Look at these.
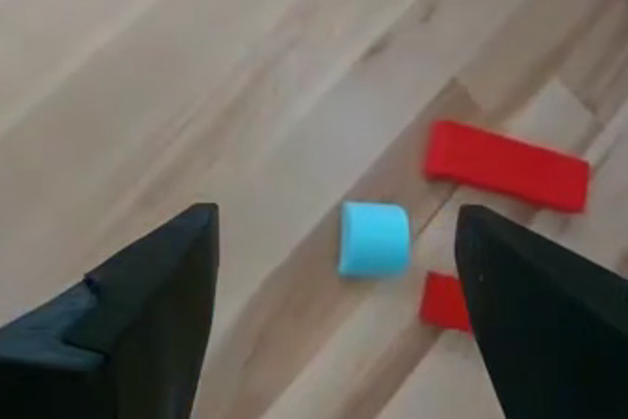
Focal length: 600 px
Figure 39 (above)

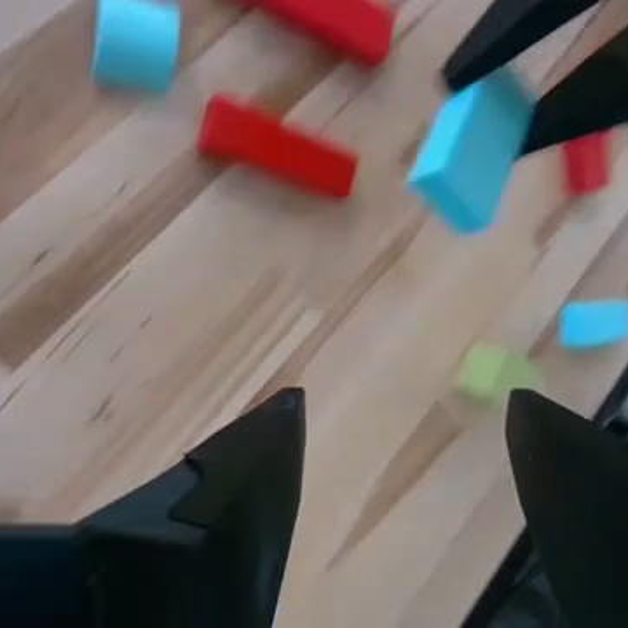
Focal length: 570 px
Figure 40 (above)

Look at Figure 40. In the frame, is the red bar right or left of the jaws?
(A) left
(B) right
B
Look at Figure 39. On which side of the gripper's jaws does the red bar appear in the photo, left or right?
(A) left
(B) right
B
